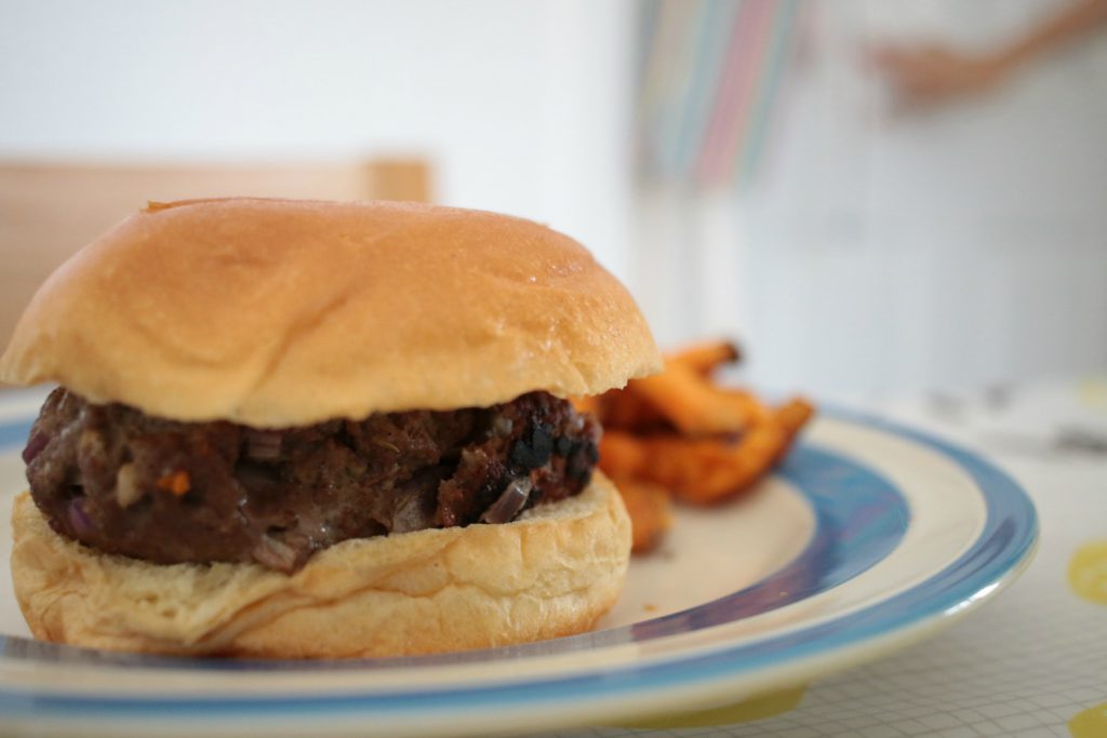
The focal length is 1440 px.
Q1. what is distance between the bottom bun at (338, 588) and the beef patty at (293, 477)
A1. 0.8 inches

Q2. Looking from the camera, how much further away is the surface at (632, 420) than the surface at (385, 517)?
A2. 3.9 inches

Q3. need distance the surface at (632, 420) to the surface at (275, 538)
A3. 4.9 inches

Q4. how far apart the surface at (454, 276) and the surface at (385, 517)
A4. 1.6 inches

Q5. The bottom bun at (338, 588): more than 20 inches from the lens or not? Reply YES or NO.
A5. NO

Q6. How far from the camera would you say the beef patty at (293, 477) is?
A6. 9.2 inches

